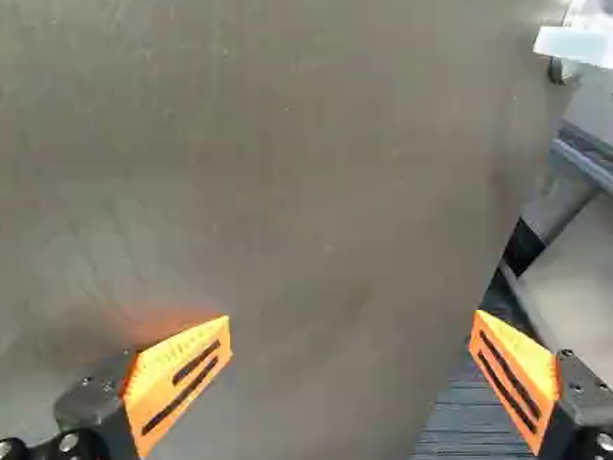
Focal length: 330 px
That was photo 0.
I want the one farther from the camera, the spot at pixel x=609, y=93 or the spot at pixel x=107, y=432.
the spot at pixel x=609, y=93

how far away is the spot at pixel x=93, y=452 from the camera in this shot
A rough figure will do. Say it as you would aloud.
four inches

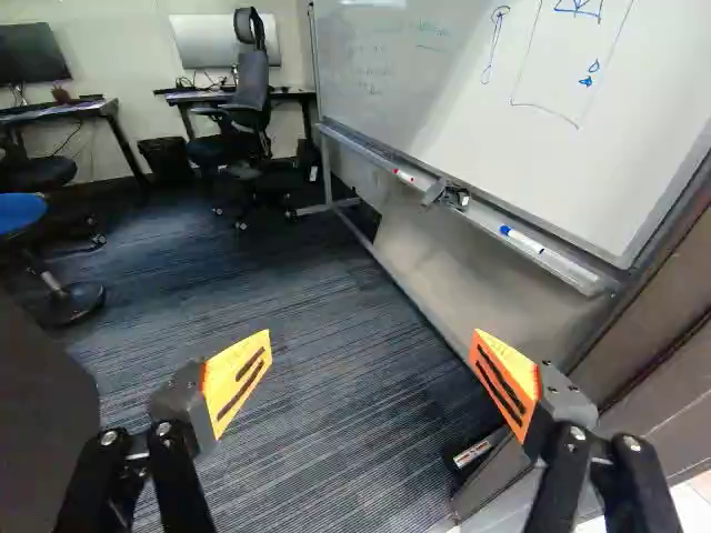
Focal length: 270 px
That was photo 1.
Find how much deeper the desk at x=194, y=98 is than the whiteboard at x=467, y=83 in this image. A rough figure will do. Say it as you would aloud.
fifty-two inches

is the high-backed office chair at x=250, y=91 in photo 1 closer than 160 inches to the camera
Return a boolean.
true

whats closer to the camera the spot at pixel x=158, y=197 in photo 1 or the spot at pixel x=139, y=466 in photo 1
the spot at pixel x=139, y=466 in photo 1

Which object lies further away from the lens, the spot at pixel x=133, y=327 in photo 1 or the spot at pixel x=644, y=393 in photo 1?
the spot at pixel x=133, y=327 in photo 1

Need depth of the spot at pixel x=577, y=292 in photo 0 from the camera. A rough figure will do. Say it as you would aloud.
forty-two inches

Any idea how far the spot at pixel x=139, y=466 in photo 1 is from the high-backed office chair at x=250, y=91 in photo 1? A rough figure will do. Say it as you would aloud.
eighty-seven inches

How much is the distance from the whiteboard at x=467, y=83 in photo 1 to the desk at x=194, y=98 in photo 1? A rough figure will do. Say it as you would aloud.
eighty-nine inches

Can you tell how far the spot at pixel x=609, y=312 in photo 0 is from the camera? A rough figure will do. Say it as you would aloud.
thirty-six inches

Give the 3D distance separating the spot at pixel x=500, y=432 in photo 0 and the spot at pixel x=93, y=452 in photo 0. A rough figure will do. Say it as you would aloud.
forty-five inches

